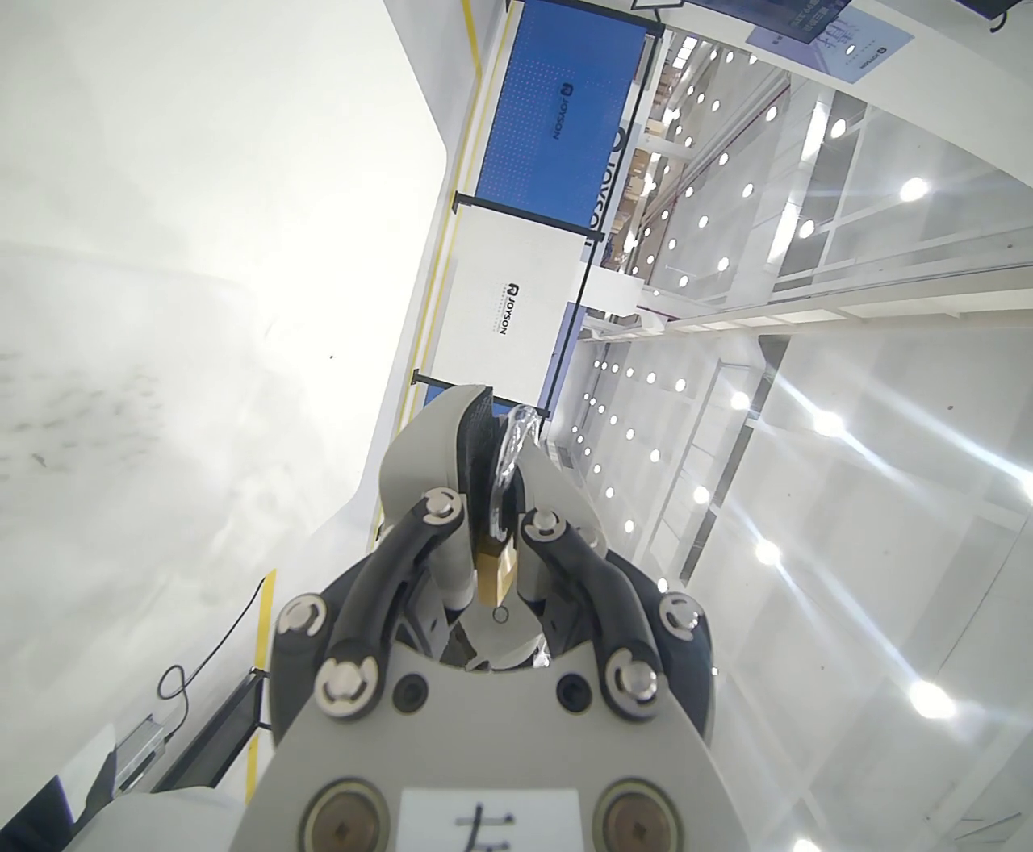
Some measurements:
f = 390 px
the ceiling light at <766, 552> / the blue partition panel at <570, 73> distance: 196.8 inches
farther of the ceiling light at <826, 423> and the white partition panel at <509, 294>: The ceiling light
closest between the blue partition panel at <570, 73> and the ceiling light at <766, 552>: The blue partition panel
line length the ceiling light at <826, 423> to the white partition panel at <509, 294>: 142.0 inches
